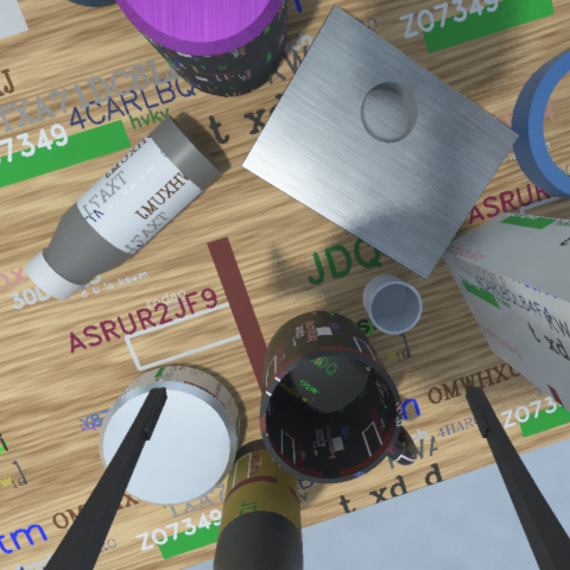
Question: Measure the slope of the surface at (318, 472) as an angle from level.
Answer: ~89 deg

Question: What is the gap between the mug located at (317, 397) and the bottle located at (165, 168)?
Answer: ~9.7 cm

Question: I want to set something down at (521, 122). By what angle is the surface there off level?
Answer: ~90 deg

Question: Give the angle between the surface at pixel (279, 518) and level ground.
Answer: ~90 deg

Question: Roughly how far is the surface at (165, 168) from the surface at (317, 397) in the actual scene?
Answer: ~17.9 cm

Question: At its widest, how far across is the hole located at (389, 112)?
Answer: ~3.3 cm

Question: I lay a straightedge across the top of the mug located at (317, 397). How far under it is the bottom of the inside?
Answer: ~8.0 cm

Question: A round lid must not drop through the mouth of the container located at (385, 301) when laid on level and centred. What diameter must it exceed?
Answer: ~3.0 cm

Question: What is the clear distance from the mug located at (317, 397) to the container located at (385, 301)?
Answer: ~1.0 cm

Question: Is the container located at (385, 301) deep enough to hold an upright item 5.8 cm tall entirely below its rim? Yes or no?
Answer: No

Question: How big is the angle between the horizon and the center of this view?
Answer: ~79 deg

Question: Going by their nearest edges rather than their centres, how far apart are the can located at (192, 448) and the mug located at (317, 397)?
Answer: ~2.5 cm

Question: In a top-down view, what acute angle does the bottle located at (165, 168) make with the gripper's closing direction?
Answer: ~41 deg

